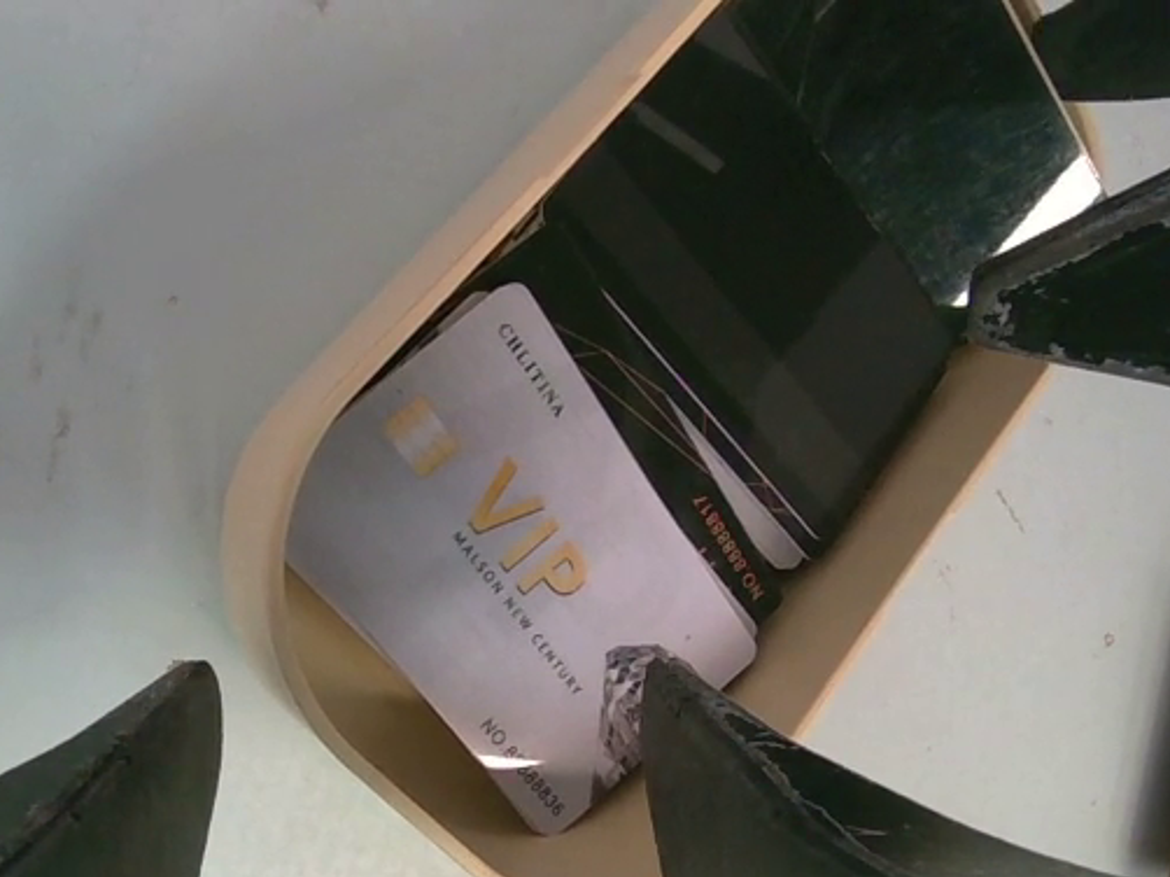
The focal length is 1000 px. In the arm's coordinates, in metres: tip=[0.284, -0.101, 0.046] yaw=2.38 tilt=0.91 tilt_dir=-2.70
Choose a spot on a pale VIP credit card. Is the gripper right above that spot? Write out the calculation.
Pale VIP credit card: pixel (492, 546)
Spot straight below the gripper: (378, 664)
Error right in the image ≈ 0.018 m
Error up in the image ≈ 0.020 m
Image right, in the arm's axes = (cos(yaw), sin(yaw)) = (cos(2.38), sin(2.38)) = (-0.724, 0.690)
Image up, in the arm's axes = (-sin(yaw), cos(yaw)) = (-0.690, -0.724)
Move = error right × image right + error up × image up = 0.018 × (-0.724, 0.690) + 0.020 × (-0.690, -0.724) = (-0.027, -0.002) m
Target = tip + move = (0.284, -0.101) + (-0.027, -0.002) = (0.257, -0.103) m
Distance to move = √((-0.027)² + (-0.002)²) = 0.027 m
Lined up (within 0.02 m)? 0.027 ≥ 0.02, so no
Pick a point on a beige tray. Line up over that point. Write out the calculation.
Beige tray: pixel (588, 868)
Spot straight below the gripper: (378, 664)
Error right in the image ≈ 0.032 m
Error up in the image ≈ -0.035 m
Image right, in the arm's axes = (cos(yaw), sin(yaw)) = (cos(2.38), sin(2.38)) = (-0.724, 0.690)
Image up, in the arm's axes = (-sin(yaw), cos(yaw)) = (-0.690, -0.724)
Move = error right × image right + error up × image up = 0.032 × (-0.724, 0.690) + (-0.035) × (-0.690, -0.724) = (0.001, 0.047) m
Target = tip + move = (0.284, -0.101) + (0.001, 0.047) = (0.285, -0.054) m
Distance to move = √(0.001² + 0.047²) = 0.047 m
Lined up before the move (within 0.02 m)? 0.047 ≥ 0.02, so no
